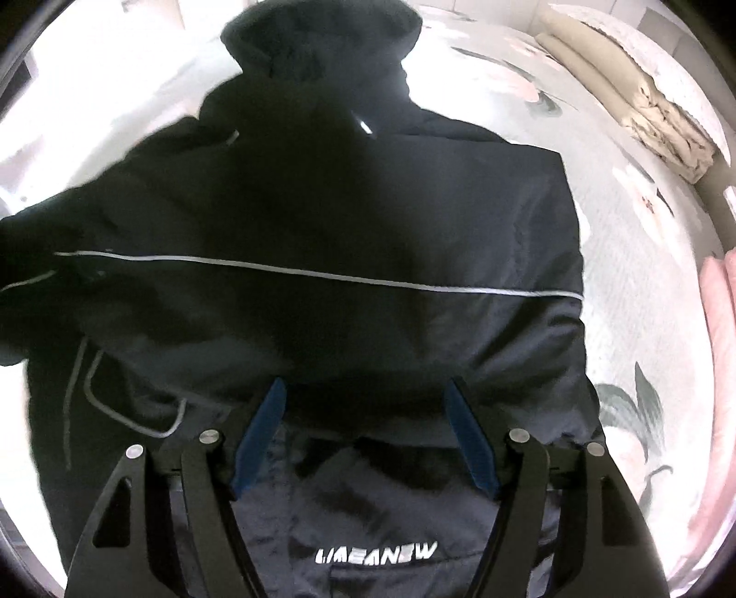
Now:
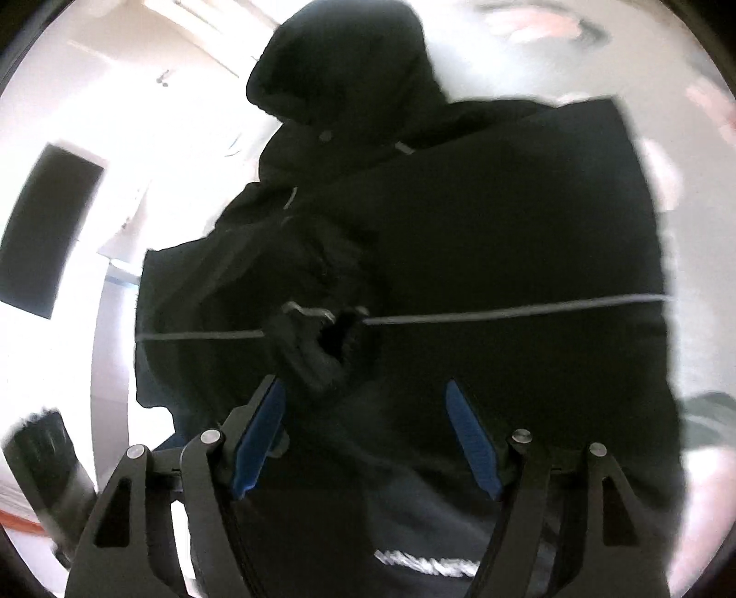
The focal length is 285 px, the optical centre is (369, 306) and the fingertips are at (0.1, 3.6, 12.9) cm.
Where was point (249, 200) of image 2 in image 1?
[186, 133]
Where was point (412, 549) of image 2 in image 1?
[357, 541]
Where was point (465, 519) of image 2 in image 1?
[417, 500]
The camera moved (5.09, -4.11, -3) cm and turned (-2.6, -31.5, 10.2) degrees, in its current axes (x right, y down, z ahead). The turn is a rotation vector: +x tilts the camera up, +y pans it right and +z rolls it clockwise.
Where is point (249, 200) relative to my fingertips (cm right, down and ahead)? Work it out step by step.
In image 1: (186, 133)
Lens distortion: too large to triangulate
Estimated depth ≈ 28.6 cm
Right of the camera ≈ -13.5 cm
Down from the camera ≈ -11.9 cm
Offset = (right, down, depth) - fingertips = (-13.5, -11.9, 28.6) - (0.1, 3.6, 12.9) = (-13.6, -15.5, 15.7) cm
Would the fingertips close on that exact spot? no
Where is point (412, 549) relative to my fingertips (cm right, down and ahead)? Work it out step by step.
In image 1: (357, 541)
Lens distortion: noticeable, but triangulation still works here
Corrected for the turn = (357, 541) rotated by (2.6, 31.5, -10.2) degrees = (575, 544)
Disparity in x = 575 - 412 = 163 px
Pixels from centre = 575 - 369 = 206 px
Depth = (focal length × move right - pixels from centre × move ahead) / disparity = (285 × 5.09 - 206 × (-3)) / 163 = (1450.65 - (-618)) / 163 = 2068.65 / 163 = 12.7 cm
Right of the camera ≈ 2.7 cm
Down from the camera ≈ 15.1 cm
Offset = (right, down, depth) - fingertips = (2.7, 15.1, 12.7) - (0.1, 3.6, 12.9) = (2.6, 11.5, -0.2) cm
Would the fingertips close on that exact spot? no
